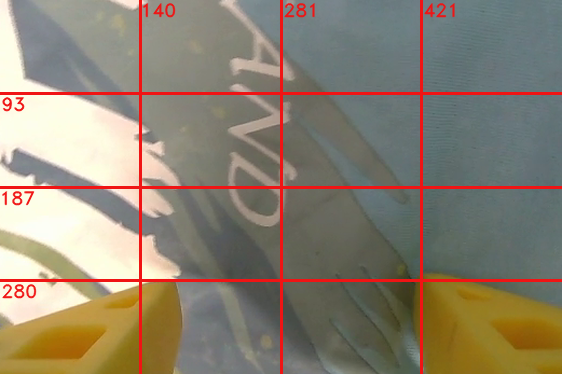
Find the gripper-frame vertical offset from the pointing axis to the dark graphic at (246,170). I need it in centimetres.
up: 2.2 cm
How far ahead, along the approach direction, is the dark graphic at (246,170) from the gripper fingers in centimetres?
approx. 1.9 cm
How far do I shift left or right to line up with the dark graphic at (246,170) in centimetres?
left: 1.2 cm
